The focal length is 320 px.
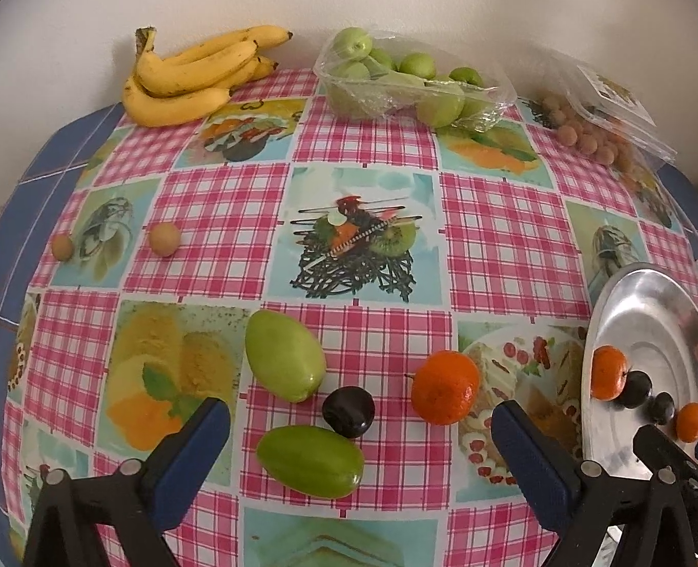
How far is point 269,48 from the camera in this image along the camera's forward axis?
30.9cm

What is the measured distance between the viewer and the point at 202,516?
0.452ft

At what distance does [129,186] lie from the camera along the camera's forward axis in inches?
9.97

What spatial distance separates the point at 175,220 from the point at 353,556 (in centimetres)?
27.7

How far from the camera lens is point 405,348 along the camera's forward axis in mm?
186

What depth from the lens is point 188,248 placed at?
22.1 cm

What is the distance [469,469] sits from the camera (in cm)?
15.2

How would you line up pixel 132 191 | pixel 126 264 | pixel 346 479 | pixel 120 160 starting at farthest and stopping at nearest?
pixel 120 160, pixel 132 191, pixel 126 264, pixel 346 479

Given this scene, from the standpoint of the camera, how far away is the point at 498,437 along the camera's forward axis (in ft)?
0.31

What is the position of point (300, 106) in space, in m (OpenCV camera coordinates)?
(-0.053, -0.192, 0.300)

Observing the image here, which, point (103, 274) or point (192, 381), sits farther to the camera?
point (103, 274)

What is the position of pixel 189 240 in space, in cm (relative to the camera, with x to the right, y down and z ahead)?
(-12.5, -3.5, 22.4)

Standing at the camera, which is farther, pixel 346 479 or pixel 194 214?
pixel 194 214

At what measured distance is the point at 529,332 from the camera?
188 millimetres

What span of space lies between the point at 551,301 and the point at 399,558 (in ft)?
0.66

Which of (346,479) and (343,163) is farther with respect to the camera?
(343,163)

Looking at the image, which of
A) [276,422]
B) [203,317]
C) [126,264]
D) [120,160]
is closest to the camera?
[276,422]

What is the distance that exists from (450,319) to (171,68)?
38.9cm

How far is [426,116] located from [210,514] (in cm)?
35.5

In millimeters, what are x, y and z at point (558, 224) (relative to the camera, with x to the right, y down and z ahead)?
(182, -55, 228)

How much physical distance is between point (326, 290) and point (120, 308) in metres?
0.17

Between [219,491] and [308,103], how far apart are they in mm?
358

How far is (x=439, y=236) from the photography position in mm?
220
